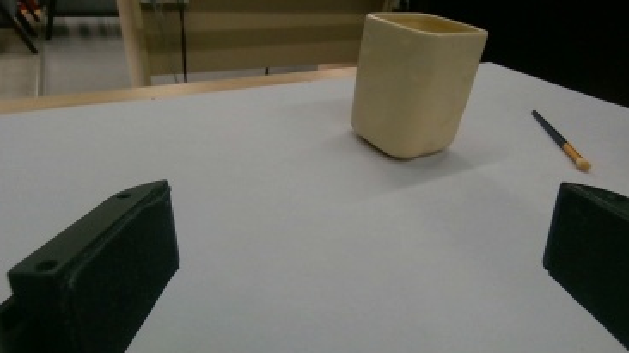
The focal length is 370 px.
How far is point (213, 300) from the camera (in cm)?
19.6
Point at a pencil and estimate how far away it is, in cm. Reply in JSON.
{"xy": [583, 164], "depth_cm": 35.5}
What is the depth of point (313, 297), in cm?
20.5
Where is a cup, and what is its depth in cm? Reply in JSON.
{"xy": [421, 50], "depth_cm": 28.1}
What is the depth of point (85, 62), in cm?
260.6
